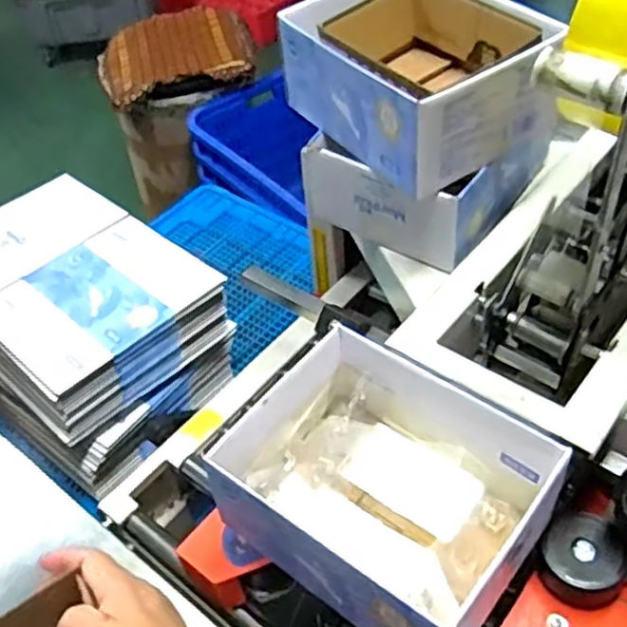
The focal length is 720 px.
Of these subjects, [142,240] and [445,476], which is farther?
[142,240]

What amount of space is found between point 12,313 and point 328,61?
0.615 metres

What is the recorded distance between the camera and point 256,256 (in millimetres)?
1506

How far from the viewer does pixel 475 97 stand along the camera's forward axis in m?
0.672

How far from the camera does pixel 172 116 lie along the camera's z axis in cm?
191.2

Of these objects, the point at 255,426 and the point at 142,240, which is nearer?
the point at 255,426

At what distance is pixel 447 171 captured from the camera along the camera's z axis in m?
0.719

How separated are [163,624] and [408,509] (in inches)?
11.50

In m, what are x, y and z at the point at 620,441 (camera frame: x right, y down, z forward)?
(0.291, 0.121, 0.686)

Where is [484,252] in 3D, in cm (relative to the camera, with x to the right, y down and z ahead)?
(18.7, -6.7, 78.5)

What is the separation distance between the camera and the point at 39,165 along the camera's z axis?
2132 mm

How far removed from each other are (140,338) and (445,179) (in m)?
0.513

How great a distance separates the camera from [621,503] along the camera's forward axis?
24.67 inches

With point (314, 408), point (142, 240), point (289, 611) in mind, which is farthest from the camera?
point (289, 611)

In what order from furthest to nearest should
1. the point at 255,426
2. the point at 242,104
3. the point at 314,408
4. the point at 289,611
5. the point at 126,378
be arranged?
the point at 242,104 > the point at 289,611 > the point at 126,378 > the point at 314,408 > the point at 255,426

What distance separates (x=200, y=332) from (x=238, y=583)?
461mm

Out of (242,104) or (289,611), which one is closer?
(289,611)

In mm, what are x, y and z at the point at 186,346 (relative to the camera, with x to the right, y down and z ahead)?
(-198, 51, 1109)

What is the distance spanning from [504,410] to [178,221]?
106.7 cm

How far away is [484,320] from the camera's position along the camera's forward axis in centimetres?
75.6

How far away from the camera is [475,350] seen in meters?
0.797

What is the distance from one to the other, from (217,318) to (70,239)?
10.82 inches

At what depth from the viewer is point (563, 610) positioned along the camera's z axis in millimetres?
673
